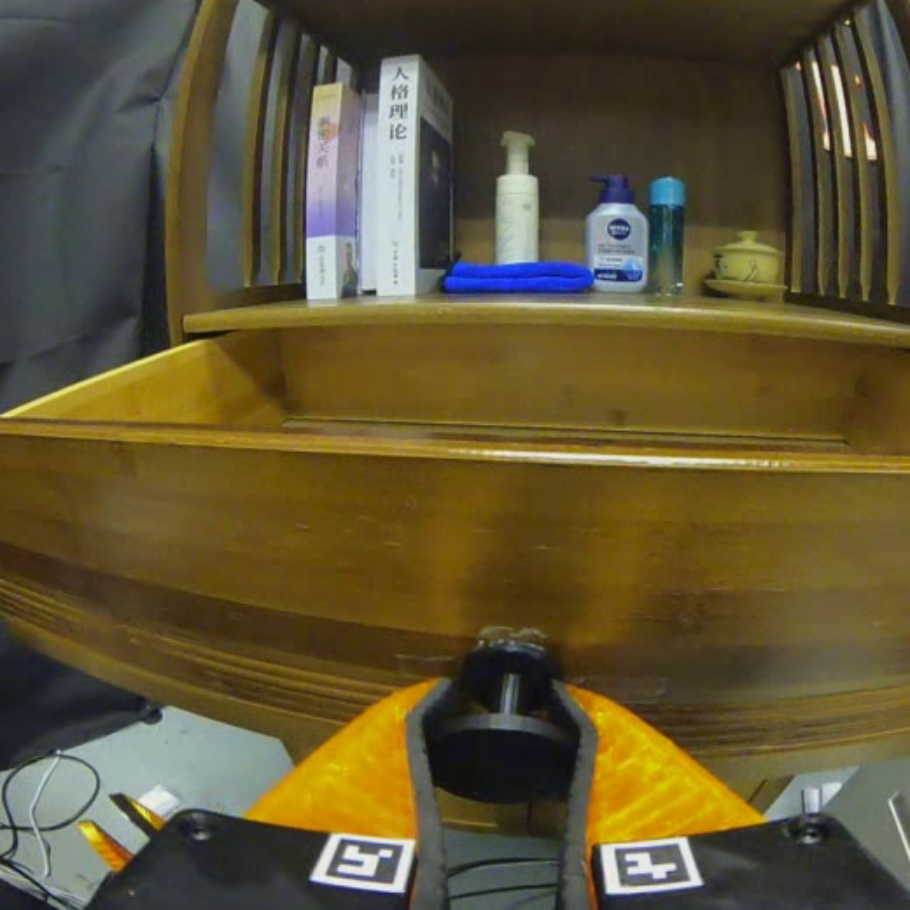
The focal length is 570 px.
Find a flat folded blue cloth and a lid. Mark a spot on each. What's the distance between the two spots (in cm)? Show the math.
Flat folded blue cloth: pixel (518, 277), depth: about 47.8 cm
Lid: pixel (748, 244), depth: about 51.7 cm
Difference in the image plane: about 24.6 cm
Depth difference = 51.7 - 47.8 = 3.9 cm
Total distance = sqrt(difference in the image plane^2 + depth difference^2) = sqrt(24.6^2 + 3.9^2) = 24.9 cm
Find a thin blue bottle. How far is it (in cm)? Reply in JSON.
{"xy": [667, 230], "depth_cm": 50.6}
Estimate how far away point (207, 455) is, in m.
0.141
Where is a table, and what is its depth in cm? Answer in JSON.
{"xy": [574, 317], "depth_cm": 31.6}
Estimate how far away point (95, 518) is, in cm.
15.6
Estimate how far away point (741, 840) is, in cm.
6.5
